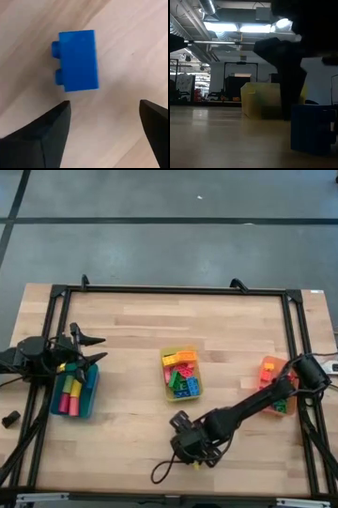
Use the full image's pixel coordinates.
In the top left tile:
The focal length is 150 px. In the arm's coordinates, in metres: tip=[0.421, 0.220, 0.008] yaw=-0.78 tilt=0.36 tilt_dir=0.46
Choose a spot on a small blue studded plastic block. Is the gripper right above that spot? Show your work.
Small blue studded plastic block: pixel (76, 59)
Going straight down, the gripper lands at: (102, 108)
Error right in the picture: about -0.021 m
Error up in the picture: about 0.031 m
Picture right, in the arm's axes = (cos(yaw), sin(yaw)) = (cos(-0.78), sin(-0.78)) = (0.711, -0.703)
Picture up, in the arm's axes = (-sin(yaw), cos(yaw)) = (0.703, 0.711)
Move = error right * picture right + error up * picture up = -0.021 * (0.711, -0.703) + 0.031 * (0.703, 0.711) = (0.007, 0.037) m
Target = tip + move = (0.421, 0.220) + (0.007, 0.037) = (0.428, 0.257) m
Distance to move = sqrt(0.007^2 + 0.037^2) = 0.038 m
Lined up (within 0.02 m)? 0.038 >= 0.02, so no
